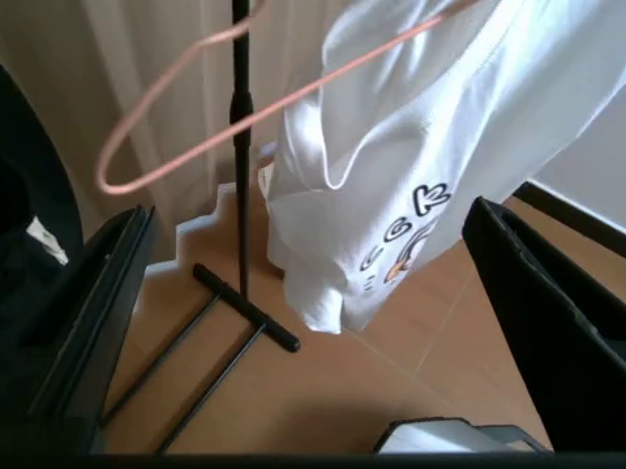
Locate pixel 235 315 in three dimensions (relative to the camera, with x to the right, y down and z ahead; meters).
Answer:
(-0.228, 0.239, 1.235)

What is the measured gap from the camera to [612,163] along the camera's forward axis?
4.142ft

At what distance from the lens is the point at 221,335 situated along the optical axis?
1.200 meters

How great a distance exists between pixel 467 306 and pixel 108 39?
1168mm

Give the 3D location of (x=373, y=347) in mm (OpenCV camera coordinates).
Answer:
(172, 324, 1239)

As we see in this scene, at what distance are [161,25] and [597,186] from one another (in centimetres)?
129.7

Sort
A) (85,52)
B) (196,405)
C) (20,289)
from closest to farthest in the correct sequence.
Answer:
1. (20,289)
2. (85,52)
3. (196,405)

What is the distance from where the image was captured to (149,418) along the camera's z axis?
1070 millimetres

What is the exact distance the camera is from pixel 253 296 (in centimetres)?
127.7

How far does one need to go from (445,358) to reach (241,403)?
1.921 feet

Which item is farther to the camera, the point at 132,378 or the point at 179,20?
the point at 132,378

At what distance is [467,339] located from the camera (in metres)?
1.276

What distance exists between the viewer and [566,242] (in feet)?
4.738

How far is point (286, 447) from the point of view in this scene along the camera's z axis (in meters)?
1.078

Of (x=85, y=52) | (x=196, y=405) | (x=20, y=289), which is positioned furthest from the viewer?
(x=196, y=405)

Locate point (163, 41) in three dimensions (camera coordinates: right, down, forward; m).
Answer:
(-0.266, -0.345, 0.735)

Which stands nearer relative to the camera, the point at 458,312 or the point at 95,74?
the point at 95,74

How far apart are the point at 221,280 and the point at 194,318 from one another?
0.134 m

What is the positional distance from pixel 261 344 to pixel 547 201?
3.389 ft

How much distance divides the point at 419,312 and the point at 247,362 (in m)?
0.533

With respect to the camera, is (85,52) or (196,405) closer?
(85,52)

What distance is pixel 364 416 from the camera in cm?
114.3

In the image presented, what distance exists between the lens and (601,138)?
123.2 cm
